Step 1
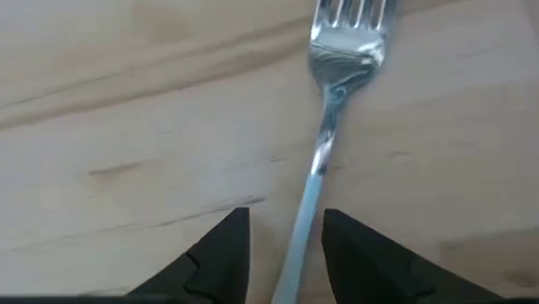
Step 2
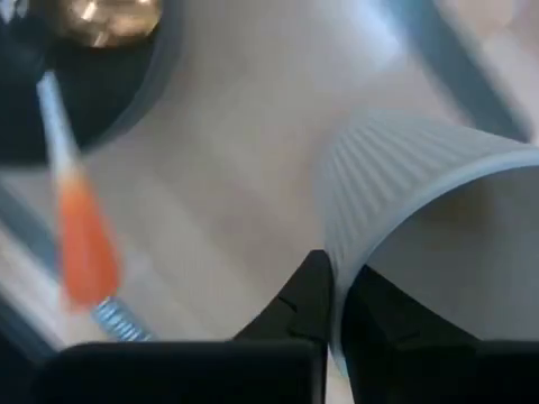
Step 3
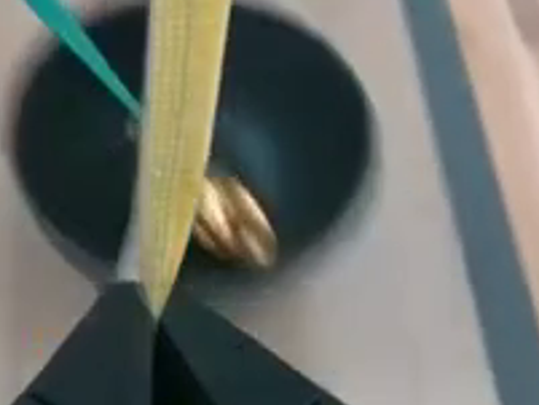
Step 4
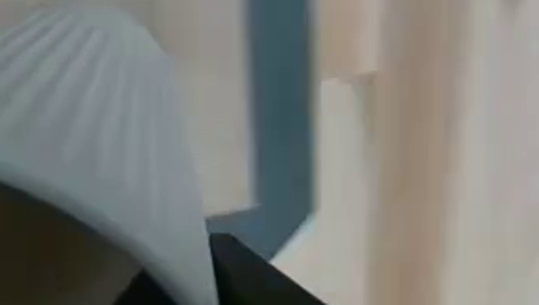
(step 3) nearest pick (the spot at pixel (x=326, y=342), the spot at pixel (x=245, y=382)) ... spot at pixel (x=245, y=382)
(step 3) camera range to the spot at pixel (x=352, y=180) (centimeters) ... 36.4
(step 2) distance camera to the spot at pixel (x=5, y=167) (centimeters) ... 16.4
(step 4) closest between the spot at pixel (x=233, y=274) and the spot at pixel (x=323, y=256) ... spot at pixel (x=233, y=274)
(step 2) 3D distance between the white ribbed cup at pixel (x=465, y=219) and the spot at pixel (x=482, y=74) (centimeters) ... 9.9
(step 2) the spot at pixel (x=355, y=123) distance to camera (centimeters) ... 20.8
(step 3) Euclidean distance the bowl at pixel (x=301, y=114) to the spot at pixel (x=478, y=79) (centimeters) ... 13.3
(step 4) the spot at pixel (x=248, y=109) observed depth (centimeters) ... 23.1
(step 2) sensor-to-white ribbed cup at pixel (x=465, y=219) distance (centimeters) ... 14.5
